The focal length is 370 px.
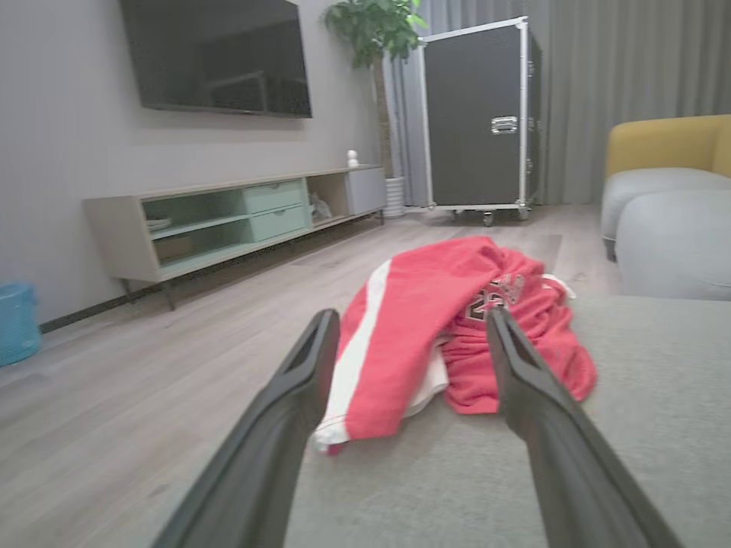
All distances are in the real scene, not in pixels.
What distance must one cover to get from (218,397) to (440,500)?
973 millimetres

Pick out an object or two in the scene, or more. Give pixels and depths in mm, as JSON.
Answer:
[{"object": "TV cabinet", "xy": [228, 221], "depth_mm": 1991}, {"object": "black wheeled case", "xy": [479, 121], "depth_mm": 2522}, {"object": "garment", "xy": [426, 320], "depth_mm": 297}]

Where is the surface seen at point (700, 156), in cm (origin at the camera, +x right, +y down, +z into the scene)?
(211.1, -75.6, 210.2)

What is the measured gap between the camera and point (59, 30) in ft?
5.306

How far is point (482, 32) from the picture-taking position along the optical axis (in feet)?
7.685

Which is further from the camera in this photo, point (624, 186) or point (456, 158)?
point (456, 158)

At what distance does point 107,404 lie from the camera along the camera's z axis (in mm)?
1089

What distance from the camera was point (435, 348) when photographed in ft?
0.977

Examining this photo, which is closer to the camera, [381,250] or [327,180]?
[381,250]

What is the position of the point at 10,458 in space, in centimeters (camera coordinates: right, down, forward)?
(-83.2, 43.3, 90.5)

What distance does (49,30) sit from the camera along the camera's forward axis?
1.588 m

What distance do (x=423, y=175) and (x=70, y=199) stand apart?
298.4 centimetres

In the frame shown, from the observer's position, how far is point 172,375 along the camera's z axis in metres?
1.204

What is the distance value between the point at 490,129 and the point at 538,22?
4.833 feet

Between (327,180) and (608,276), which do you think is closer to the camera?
(608,276)

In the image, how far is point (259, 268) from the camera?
7.526 ft

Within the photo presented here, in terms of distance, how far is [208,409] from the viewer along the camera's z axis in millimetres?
1004

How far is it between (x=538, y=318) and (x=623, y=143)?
9.045 feet
